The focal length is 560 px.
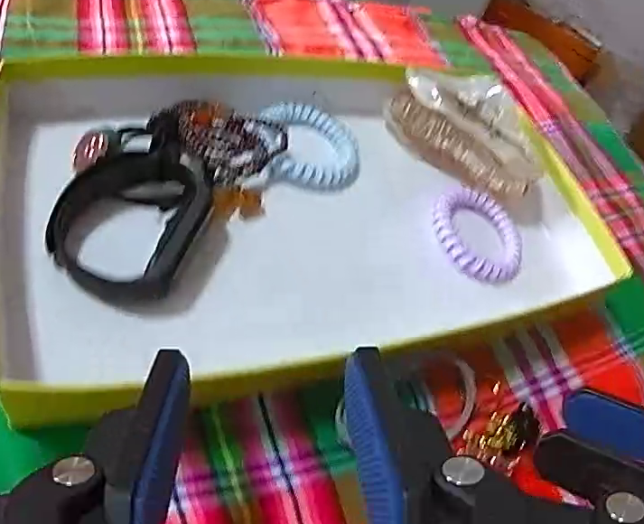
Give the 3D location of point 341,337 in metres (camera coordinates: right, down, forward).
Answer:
(0.008, 0.029, 0.213)

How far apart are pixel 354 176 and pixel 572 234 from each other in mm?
127

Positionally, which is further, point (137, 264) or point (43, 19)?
point (43, 19)

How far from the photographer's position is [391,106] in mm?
299

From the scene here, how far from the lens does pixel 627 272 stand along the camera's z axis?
25.2cm

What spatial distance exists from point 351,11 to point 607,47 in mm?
1185

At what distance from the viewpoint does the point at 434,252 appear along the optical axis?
0.257 meters

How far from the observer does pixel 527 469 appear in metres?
0.204

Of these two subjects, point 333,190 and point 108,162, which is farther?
point 333,190

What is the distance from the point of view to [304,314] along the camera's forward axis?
0.697 feet

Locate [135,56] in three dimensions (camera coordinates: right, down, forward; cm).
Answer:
(-8.3, -9.1, 22.6)

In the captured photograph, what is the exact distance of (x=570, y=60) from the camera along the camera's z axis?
110.9 cm

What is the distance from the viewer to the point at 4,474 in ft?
0.464

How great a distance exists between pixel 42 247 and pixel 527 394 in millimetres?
209

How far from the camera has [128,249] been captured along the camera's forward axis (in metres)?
0.202

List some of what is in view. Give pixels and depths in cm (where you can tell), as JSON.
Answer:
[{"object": "tray", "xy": [300, 369], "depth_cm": 16.8}, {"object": "blue coil hair tie", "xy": [313, 147]}, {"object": "purple coil hair tie", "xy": [476, 238]}, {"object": "black watch band", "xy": [127, 233]}]

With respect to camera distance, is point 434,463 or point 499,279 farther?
point 499,279

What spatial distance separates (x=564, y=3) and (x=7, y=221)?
1272mm
